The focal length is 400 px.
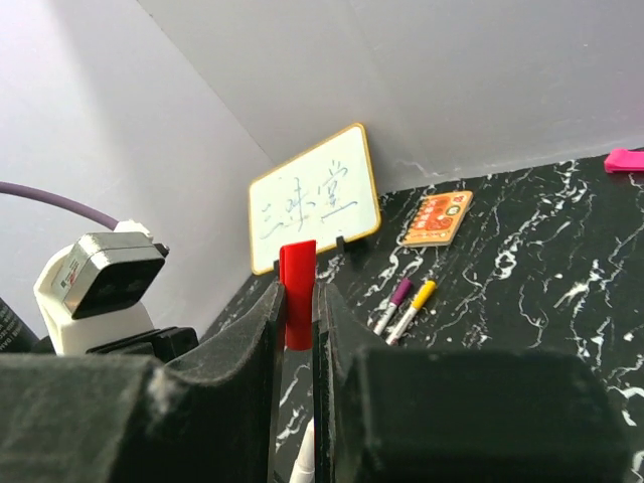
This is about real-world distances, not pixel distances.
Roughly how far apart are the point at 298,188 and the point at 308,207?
0.169 feet

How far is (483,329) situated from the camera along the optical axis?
40.2cm

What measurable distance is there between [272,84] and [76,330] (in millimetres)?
658

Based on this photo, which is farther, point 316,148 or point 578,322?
point 316,148

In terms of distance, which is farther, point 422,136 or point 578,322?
point 422,136

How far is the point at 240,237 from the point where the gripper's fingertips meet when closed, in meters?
0.76

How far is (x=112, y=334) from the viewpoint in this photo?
0.21 meters

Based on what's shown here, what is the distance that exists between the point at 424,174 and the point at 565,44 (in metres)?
0.29

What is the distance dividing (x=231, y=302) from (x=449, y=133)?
1.738 feet

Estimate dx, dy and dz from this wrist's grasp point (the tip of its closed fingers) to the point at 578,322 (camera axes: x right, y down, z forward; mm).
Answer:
(233, 51, 196)

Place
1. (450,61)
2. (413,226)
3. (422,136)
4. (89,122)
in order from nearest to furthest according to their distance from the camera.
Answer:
(450,61) → (413,226) → (422,136) → (89,122)

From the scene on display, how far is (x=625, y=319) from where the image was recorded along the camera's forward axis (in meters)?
0.32

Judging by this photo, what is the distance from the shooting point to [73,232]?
70.1 cm

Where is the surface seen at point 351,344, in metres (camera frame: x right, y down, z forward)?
(0.006, 0.021, 0.085)

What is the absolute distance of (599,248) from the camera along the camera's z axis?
1.268 ft

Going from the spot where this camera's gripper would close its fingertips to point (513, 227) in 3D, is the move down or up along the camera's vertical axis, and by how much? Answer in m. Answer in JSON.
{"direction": "up", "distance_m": 0.038}

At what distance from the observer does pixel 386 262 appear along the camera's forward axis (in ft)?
1.94

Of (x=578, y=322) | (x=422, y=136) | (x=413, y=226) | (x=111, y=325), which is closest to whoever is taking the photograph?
(x=111, y=325)

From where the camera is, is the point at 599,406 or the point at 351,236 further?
the point at 351,236

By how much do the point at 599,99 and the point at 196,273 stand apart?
73.3cm

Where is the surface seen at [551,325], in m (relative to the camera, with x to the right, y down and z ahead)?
(0.210, 0.073, 0.359)

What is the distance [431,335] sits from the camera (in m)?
0.44

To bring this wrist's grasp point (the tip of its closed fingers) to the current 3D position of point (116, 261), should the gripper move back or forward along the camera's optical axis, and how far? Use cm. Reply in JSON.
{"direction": "forward", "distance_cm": 4.3}

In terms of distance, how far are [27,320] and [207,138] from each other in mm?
476

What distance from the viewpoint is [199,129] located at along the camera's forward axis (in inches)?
33.17

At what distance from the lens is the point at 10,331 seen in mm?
219

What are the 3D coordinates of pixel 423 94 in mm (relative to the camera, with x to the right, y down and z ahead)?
(150, -226, 589)
